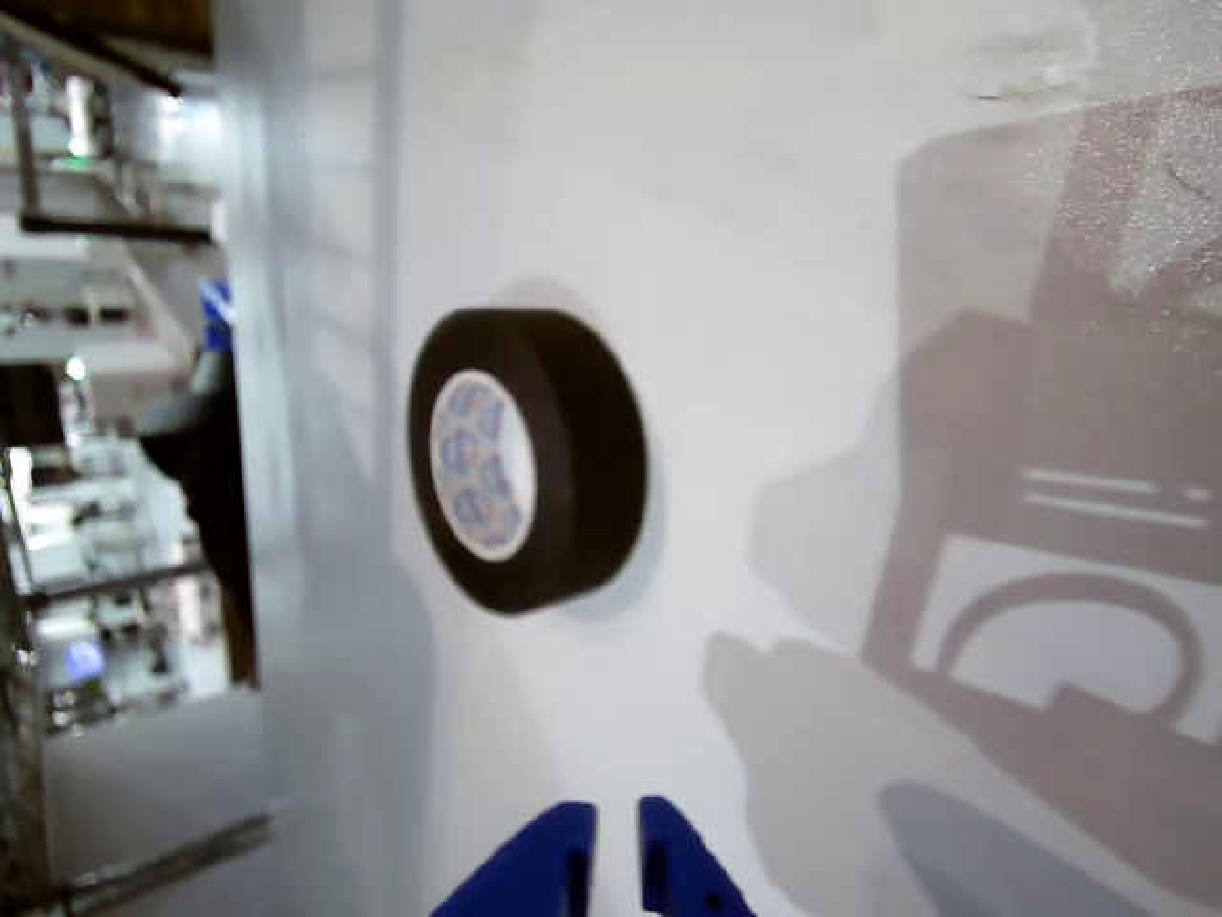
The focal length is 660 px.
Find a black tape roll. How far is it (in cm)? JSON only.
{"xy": [527, 362], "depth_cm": 12.6}
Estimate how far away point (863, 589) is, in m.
0.099
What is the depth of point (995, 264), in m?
0.078
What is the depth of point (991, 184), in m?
0.077
